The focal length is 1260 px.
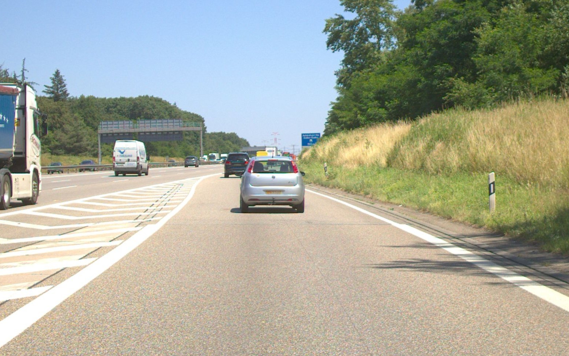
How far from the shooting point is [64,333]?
36.2ft

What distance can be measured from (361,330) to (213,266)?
681 cm

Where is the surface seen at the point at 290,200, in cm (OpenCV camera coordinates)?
(14, 55, 3129)

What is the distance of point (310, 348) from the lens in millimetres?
10016

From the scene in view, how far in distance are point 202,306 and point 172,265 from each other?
16.1ft

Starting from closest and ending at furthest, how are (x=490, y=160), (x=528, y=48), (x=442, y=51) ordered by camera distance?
(x=490, y=160)
(x=528, y=48)
(x=442, y=51)

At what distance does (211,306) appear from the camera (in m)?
12.8

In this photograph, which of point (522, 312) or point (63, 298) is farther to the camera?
point (63, 298)

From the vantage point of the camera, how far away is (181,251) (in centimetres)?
1997

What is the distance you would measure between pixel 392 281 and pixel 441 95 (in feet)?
213

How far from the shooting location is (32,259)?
1868 cm

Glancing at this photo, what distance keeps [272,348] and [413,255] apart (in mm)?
9491

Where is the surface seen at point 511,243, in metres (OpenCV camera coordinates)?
(3.86, 1.11, 21.36)

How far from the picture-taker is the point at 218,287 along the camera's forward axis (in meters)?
14.6

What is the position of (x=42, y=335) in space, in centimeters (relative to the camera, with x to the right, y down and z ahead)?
(-208, 133, 1076)

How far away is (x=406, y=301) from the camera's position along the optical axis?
44.0 feet

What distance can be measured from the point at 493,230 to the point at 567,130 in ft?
23.5

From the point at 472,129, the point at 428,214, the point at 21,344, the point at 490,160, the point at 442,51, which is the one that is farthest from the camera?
the point at 442,51

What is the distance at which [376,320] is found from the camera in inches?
463

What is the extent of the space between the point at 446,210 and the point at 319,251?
10.5 metres

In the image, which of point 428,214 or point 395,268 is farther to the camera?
point 428,214

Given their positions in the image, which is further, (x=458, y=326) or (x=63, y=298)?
(x=63, y=298)

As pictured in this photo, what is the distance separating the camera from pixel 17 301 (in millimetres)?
13335
